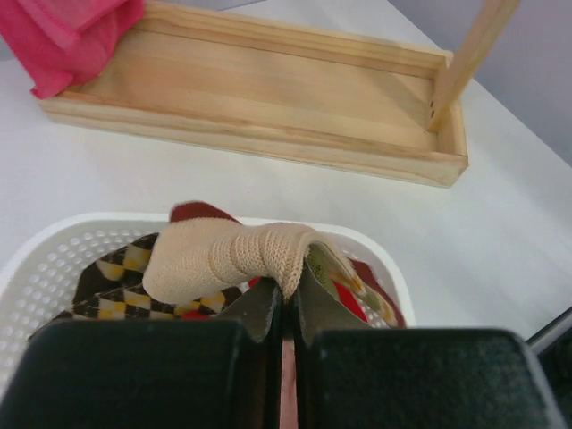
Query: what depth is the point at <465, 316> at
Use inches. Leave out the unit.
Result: 15.7
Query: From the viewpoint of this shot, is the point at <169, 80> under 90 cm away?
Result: yes
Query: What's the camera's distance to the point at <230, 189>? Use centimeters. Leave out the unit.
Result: 45.4
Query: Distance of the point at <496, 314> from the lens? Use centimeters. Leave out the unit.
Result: 40.4
